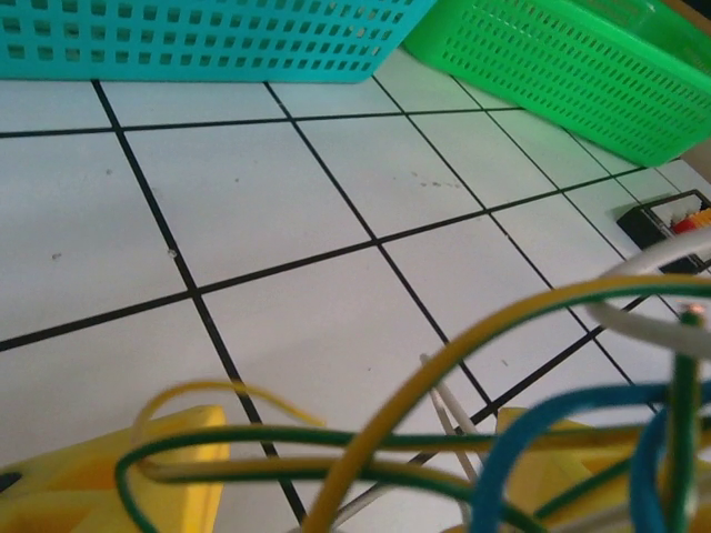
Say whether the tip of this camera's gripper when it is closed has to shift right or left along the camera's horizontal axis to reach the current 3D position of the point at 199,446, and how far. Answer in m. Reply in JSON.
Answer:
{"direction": "left", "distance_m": 0.029}

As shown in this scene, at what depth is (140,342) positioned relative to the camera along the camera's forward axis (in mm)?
159

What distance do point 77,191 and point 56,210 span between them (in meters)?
0.01

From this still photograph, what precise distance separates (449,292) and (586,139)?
0.31 metres

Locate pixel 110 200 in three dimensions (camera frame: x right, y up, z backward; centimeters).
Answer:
(-10.5, 3.0, -18.9)

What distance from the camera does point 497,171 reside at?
0.33 metres

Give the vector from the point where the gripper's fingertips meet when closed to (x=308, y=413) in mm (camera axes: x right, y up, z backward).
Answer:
(-19, -21, -73)

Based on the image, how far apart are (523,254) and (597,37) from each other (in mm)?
190

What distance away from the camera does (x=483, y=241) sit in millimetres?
274

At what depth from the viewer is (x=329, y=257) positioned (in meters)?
0.22

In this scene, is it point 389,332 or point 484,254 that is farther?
point 484,254

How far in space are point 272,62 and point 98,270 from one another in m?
0.17

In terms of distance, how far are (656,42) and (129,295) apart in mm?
641

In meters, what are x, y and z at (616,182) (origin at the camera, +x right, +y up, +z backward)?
(0.244, 0.080, -0.405)

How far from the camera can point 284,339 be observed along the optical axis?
0.18 metres

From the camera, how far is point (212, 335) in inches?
6.72

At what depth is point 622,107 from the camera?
38.5 cm

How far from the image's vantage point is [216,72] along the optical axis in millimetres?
253

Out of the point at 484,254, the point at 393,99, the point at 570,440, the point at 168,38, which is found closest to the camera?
the point at 570,440

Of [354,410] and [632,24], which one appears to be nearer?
[354,410]

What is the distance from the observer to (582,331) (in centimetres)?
25.9

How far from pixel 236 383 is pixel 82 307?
2.45 inches

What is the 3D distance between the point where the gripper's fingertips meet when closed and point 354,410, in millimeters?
84

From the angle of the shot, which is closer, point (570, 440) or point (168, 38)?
point (570, 440)

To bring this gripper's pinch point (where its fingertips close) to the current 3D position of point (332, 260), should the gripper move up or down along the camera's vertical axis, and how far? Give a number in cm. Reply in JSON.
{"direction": "up", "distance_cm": 3.8}

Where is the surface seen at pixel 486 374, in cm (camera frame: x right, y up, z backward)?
(6.4, -5.1, -21.1)

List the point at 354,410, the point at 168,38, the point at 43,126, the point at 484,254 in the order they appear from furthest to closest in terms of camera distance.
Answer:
1. the point at 484,254
2. the point at 168,38
3. the point at 43,126
4. the point at 354,410
